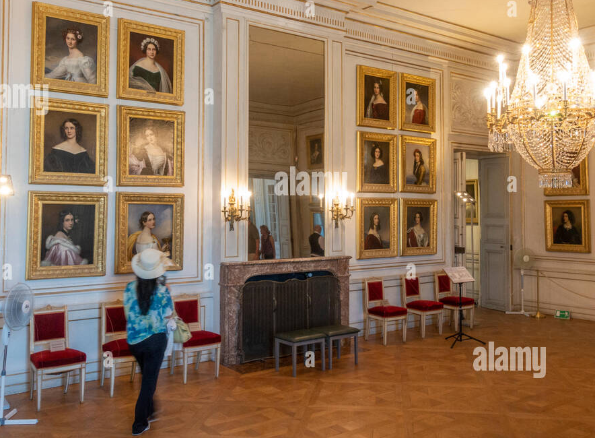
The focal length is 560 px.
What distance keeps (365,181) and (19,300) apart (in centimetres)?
527

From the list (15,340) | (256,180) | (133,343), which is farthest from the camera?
(256,180)

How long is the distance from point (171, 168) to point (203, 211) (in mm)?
679

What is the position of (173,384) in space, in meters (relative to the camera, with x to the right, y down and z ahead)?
(-1.36, 1.83, 6.25)

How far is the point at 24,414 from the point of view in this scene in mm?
5299

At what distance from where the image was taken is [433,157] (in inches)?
381

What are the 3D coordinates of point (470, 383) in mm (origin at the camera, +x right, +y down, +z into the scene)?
(1931, 1838, 6229)

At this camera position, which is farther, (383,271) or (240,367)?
(383,271)

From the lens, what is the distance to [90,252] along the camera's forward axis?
6.39 meters

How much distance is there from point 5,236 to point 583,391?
6.33 m

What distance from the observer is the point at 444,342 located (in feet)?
27.3

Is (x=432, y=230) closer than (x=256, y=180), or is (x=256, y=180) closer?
(x=256, y=180)

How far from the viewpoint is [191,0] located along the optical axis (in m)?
7.09

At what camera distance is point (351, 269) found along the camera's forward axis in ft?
28.3

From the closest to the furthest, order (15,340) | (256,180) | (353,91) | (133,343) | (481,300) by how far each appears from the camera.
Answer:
1. (133,343)
2. (15,340)
3. (256,180)
4. (353,91)
5. (481,300)

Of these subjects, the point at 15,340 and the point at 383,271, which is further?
the point at 383,271

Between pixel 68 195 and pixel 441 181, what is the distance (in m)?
6.20

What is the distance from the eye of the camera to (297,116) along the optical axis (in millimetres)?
7769

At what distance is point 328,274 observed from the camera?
7882 mm

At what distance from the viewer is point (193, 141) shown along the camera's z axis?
7119 millimetres

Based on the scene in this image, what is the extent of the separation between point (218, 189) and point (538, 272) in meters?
6.77

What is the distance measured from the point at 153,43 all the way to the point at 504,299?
8.05 metres

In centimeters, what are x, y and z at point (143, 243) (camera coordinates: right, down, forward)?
(-182, 29, 668)
